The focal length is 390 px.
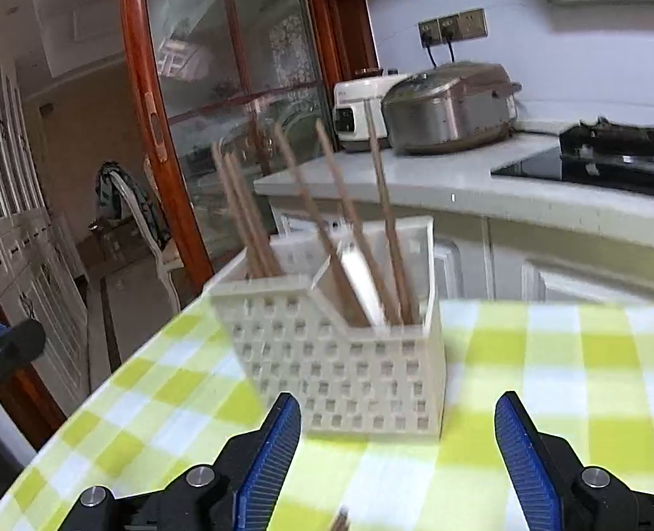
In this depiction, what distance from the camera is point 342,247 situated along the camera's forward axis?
0.295 metres

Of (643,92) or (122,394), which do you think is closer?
(122,394)

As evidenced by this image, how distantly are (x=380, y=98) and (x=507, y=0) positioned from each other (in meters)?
0.484

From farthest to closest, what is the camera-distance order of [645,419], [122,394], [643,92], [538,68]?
1. [538,68]
2. [643,92]
3. [122,394]
4. [645,419]

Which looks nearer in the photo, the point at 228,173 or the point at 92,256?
the point at 228,173

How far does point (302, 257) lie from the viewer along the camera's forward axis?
1.032 feet

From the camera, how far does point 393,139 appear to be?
0.903 m

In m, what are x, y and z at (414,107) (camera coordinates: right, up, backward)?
(0.183, 0.359, -0.805)

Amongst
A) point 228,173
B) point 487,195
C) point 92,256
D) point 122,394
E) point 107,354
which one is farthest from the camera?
point 92,256

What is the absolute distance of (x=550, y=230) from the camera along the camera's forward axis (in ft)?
1.501

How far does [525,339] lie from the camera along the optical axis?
340mm

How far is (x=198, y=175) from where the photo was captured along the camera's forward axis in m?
1.204

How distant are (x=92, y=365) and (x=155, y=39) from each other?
2078mm

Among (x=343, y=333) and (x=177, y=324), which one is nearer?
(x=343, y=333)

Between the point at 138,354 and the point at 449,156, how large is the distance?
0.710 meters

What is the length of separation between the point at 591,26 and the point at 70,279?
3768 millimetres

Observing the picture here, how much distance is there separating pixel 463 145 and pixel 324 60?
31.64 inches

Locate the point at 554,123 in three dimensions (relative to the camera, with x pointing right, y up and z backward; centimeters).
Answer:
(58.9, 40.4, -86.8)

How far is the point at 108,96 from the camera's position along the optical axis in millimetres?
4267

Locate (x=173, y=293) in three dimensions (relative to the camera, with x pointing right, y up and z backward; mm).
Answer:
(-955, -153, -2275)

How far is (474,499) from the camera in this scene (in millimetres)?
207

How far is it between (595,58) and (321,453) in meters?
1.044

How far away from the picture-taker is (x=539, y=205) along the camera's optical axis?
0.439m
